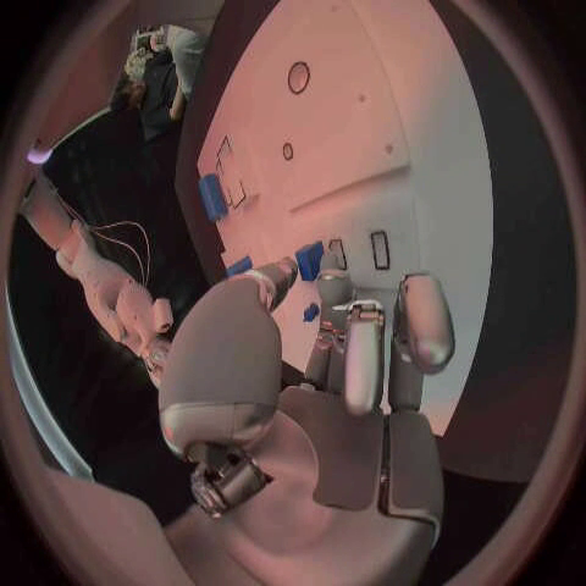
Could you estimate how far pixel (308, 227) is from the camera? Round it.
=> Approx. 15 centimetres.
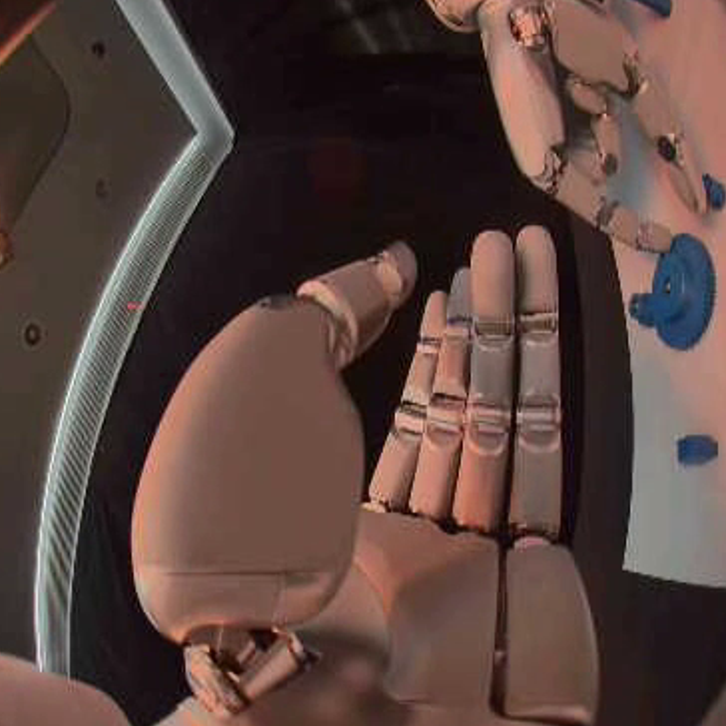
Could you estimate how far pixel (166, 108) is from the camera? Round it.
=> Approx. 110 centimetres.
